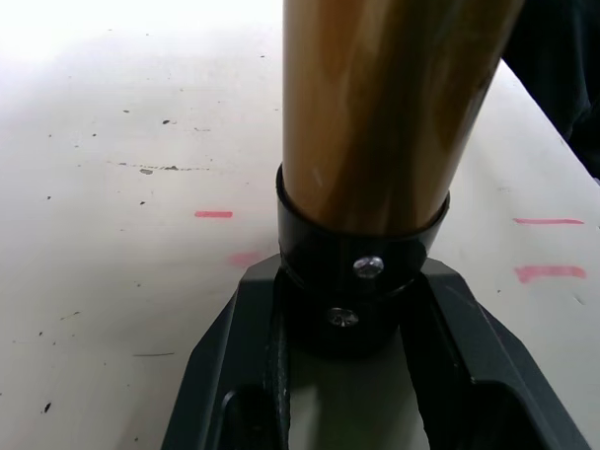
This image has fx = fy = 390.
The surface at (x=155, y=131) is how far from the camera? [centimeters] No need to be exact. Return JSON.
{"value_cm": 14}
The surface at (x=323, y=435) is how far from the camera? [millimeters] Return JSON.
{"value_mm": 79}
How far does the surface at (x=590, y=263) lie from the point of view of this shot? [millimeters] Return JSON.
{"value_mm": 115}
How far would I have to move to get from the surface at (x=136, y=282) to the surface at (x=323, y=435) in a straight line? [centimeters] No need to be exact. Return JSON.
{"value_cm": 6}
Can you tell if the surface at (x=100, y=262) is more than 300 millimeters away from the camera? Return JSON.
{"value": false}
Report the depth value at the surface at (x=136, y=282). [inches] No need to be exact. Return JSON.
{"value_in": 4}
